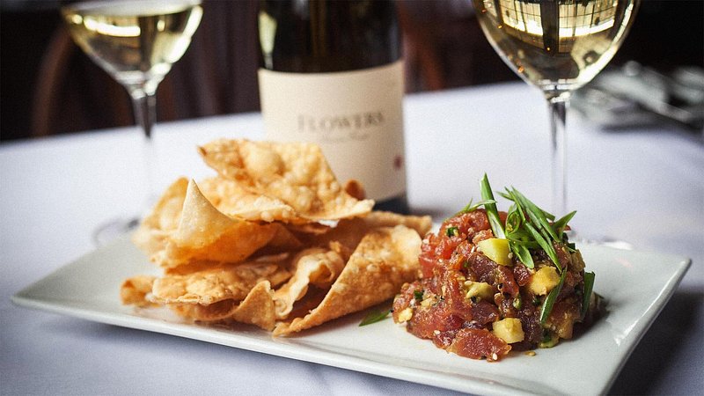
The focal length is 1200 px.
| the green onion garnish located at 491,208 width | 0.5 cm |
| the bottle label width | 7.4 cm |
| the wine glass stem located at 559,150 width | 0.8 cm |
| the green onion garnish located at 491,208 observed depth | 55.1 cm |
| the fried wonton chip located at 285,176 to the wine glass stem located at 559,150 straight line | 15.1 cm |
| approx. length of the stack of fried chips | 14.1 cm |
